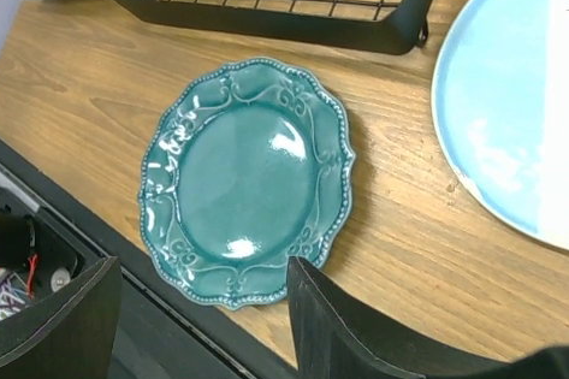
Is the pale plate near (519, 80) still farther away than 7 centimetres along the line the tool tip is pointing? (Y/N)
Y
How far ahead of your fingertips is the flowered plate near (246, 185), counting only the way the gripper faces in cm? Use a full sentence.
Along where the gripper points, the separation between its tips and the flowered plate near (246, 185) is 18.4 centimetres.
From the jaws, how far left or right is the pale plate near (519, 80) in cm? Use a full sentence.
The side offset from the fingertips to the pale plate near (519, 80) works out to 19.3 centimetres right.
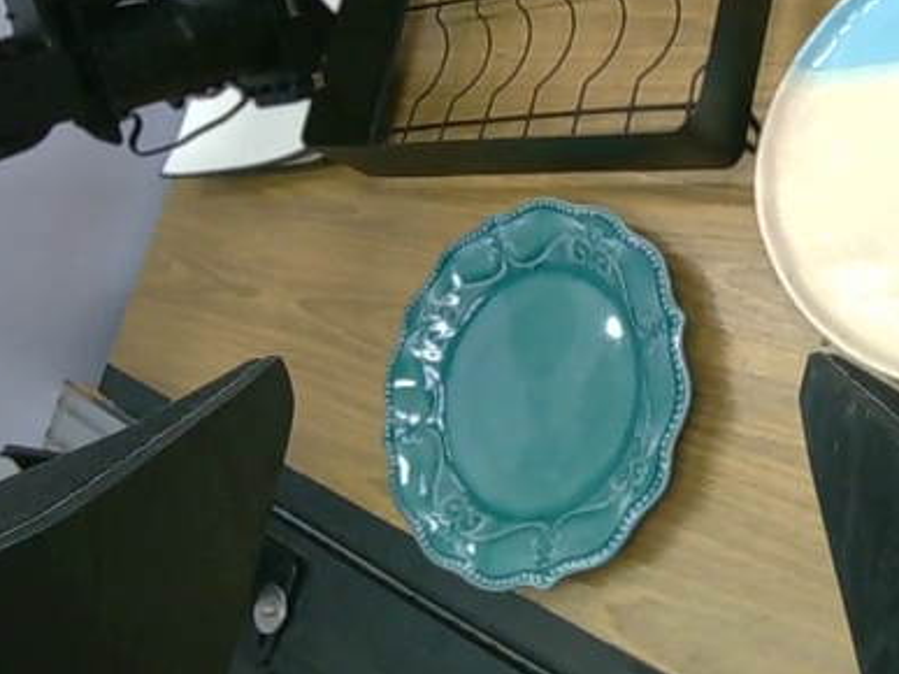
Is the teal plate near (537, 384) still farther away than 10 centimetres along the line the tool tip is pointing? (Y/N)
Y
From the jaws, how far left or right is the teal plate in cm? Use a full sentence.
The side offset from the fingertips to the teal plate works out to 1.4 centimetres left.
